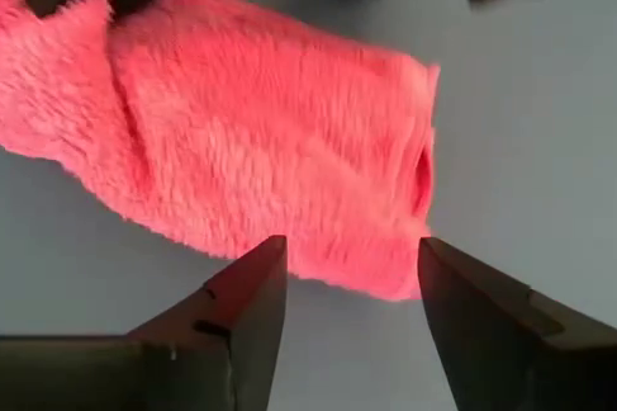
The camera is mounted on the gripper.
Report the distance the towel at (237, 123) lies ahead of the fingertips along the gripper's heading. [metres]
=> 0.028 metres
Does the ray from the fingers go within 0.03 metres of the towel?
=> no
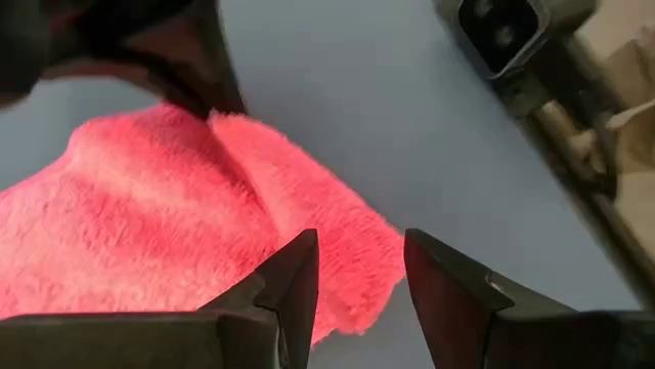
Report the distance the towel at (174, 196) lies ahead of the fingertips along the gripper's heading. [metres]
=> 0.052 metres
